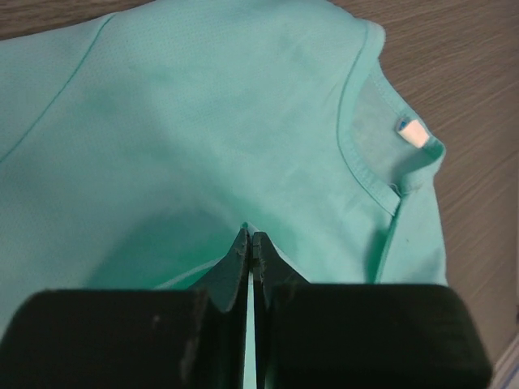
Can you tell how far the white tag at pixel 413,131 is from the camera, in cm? 24 cm
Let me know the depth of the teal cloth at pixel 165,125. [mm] 156 mm
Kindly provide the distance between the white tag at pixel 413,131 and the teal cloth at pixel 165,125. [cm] 19 cm
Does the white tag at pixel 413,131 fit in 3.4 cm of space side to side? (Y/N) Y
